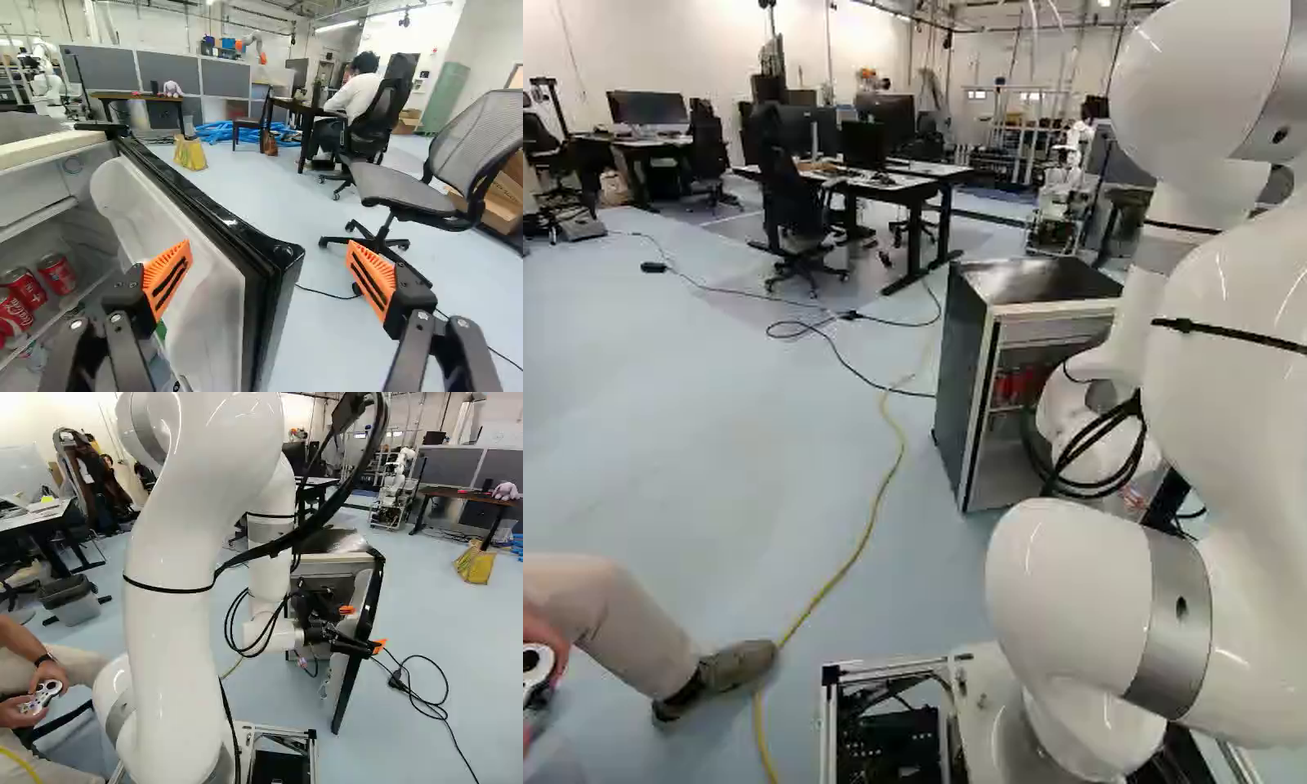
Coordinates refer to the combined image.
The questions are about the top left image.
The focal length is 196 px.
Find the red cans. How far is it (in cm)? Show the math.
Location: (58, 274)
Edge pixels: (46, 256), (70, 292)
Size in pixels = sqrt((70 - 46)^2 + (292 - 256)^2) = 43 px
Actual size ≈ 10.7 cm
Depth = focal length * actual size / size in pixels = 196 * 10.7 / 43 = 48.8 cm
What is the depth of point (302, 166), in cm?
244.3
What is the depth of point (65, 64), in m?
2.292
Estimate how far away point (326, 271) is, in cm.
117.4
